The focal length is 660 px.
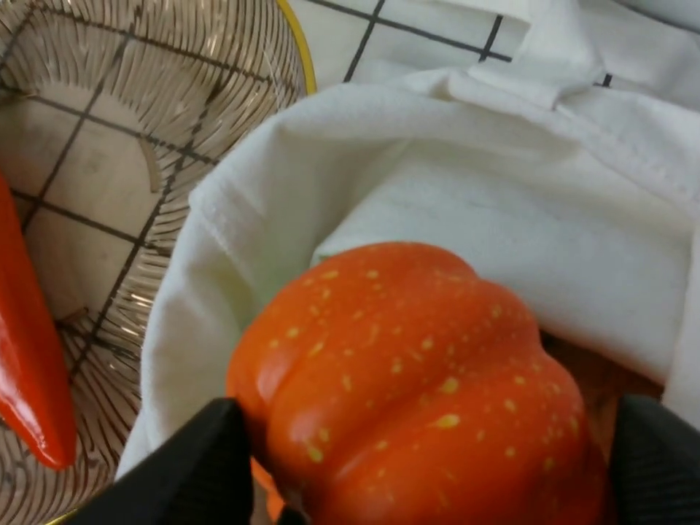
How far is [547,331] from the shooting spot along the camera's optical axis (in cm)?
15.6

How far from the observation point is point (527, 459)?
8.8cm

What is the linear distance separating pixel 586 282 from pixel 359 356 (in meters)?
0.079

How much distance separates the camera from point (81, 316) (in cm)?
25.1

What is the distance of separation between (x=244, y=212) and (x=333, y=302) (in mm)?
63

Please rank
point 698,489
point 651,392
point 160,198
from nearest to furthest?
point 698,489
point 651,392
point 160,198

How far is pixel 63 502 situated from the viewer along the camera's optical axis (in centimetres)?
22.5

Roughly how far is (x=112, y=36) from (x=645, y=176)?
0.219 m

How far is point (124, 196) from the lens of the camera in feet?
0.863

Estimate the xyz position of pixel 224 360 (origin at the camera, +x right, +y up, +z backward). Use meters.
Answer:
(-0.030, -0.024, -0.164)

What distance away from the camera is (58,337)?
0.817 feet

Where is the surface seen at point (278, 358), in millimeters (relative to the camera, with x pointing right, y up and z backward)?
(-11, -15, -101)

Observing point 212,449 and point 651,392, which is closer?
point 212,449

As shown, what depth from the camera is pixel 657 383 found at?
0.146 m

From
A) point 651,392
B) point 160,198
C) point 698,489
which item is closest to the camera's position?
point 698,489

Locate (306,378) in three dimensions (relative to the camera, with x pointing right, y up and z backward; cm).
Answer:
(-0.6, -1.7, -9.5)

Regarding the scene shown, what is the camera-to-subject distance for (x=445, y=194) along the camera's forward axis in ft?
0.558

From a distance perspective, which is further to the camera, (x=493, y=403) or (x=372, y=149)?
(x=372, y=149)

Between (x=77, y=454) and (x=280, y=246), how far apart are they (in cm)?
11.9

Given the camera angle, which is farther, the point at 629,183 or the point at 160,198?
the point at 160,198

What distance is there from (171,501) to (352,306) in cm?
3.7

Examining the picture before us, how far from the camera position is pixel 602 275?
152 millimetres

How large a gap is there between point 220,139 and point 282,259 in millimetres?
106
